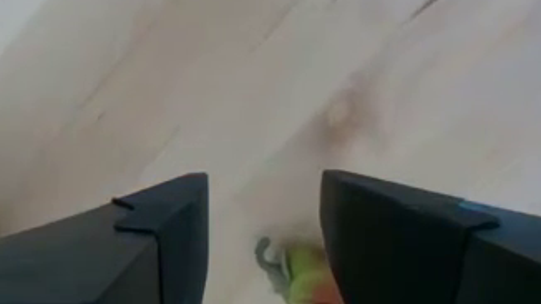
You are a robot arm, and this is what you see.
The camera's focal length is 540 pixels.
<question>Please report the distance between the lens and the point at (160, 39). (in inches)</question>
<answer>Estimated at 10.3 in.</answer>
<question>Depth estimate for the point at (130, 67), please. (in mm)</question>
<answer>Roughly 265 mm.</answer>
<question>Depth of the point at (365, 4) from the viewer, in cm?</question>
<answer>27.7 cm.</answer>
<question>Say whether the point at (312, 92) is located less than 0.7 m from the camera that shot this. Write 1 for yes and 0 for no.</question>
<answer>1</answer>
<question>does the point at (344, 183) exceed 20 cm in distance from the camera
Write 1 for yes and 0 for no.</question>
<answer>0</answer>
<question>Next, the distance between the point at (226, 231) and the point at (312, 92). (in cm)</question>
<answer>Straight line: 9.4 cm.</answer>
